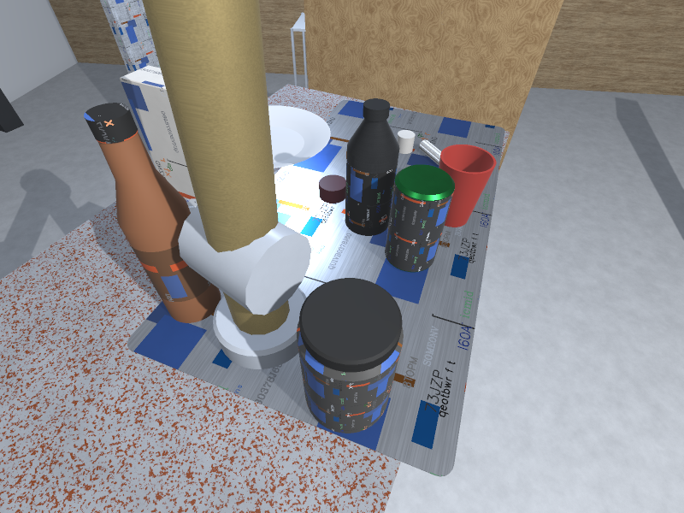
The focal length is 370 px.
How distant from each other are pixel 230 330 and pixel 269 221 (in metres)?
0.145

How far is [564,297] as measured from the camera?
1634mm

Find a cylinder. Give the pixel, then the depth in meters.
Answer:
[333, 189], 0.551 meters

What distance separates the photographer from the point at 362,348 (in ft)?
0.813

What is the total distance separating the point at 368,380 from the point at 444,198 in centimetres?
21.6

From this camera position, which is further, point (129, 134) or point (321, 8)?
point (321, 8)

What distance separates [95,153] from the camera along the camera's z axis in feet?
7.878

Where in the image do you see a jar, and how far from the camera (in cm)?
[349,352], 24.5 cm

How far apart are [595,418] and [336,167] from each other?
130.7 centimetres

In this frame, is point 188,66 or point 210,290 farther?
point 210,290

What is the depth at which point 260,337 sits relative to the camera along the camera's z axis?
0.363 m

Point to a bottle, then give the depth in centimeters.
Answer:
(150, 215), 30.9 centimeters

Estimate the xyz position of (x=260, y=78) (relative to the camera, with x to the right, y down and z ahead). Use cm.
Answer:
(-4.8, -10.4, 21.3)

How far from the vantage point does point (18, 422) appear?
13.32 inches

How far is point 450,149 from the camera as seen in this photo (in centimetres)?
49.7

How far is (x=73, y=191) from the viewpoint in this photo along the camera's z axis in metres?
2.115

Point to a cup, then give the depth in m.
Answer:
(465,180), 0.462 m

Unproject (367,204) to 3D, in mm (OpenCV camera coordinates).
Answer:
(33, -67, 476)

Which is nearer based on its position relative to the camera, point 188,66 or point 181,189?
point 188,66

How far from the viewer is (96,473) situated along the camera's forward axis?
311mm

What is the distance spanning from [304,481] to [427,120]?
2.235ft
